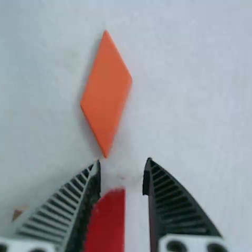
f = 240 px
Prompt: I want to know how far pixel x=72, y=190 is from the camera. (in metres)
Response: 0.105 metres

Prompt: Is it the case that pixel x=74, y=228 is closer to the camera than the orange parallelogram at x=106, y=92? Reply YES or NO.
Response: YES

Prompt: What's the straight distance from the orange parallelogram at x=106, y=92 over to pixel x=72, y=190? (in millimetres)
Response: 68 millimetres

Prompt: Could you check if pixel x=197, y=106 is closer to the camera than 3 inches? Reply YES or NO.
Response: NO

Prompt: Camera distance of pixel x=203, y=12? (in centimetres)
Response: 15.1 centimetres

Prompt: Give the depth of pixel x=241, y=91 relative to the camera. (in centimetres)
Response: 15.0 centimetres

